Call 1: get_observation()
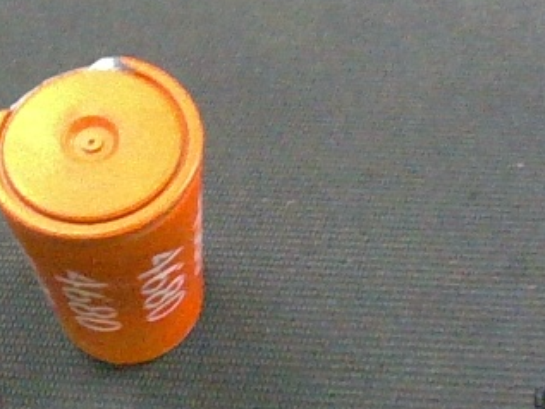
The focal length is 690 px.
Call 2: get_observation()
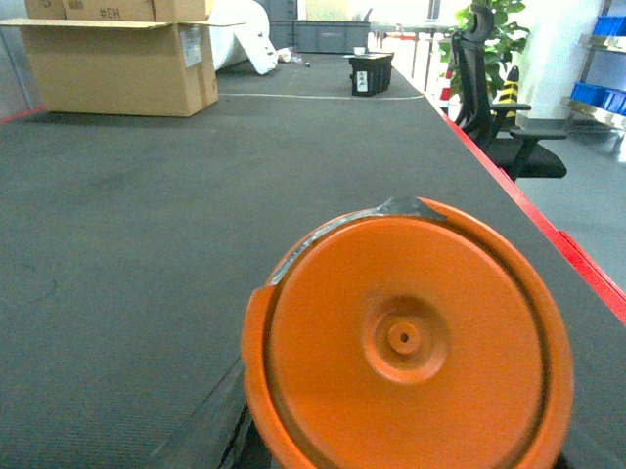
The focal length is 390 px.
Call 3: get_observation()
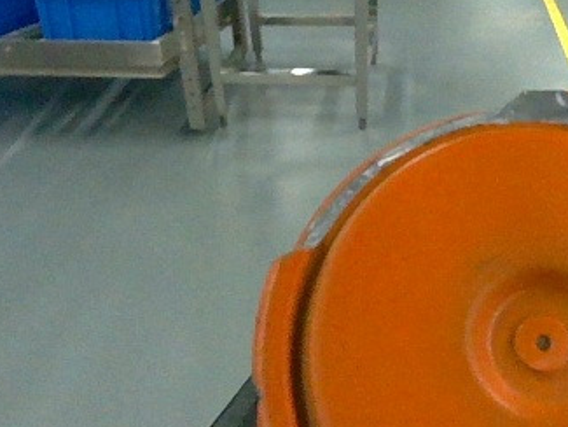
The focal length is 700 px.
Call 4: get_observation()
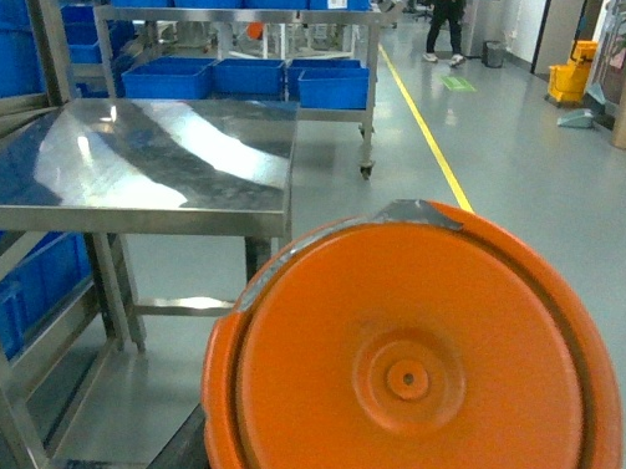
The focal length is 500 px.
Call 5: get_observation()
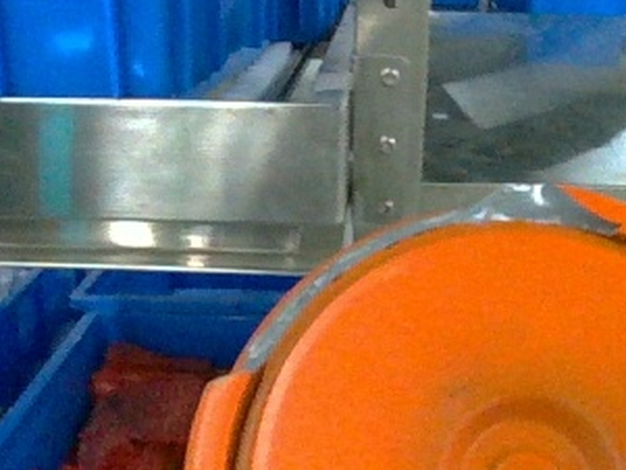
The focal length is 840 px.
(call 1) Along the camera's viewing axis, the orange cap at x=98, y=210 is 13.1 cm out.
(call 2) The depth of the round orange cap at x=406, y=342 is 6.6 cm.
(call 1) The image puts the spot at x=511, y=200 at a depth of 24.2 cm.
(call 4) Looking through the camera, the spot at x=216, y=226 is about 68.3 cm away.
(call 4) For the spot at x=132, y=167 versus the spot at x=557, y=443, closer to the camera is the spot at x=557, y=443.
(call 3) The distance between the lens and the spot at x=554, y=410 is 6.6 cm.
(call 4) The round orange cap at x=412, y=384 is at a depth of 6.6 cm.
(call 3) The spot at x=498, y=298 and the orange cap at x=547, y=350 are 0.7 cm apart.
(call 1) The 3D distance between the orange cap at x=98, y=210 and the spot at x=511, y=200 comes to 15.8 cm.
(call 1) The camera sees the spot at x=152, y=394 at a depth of 19.4 cm.
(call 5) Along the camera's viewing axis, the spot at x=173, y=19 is 47.3 cm out.
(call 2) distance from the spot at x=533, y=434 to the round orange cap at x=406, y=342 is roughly 2.4 cm
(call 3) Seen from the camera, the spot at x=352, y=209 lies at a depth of 6.9 cm.
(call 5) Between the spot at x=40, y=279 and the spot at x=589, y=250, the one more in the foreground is the spot at x=589, y=250.
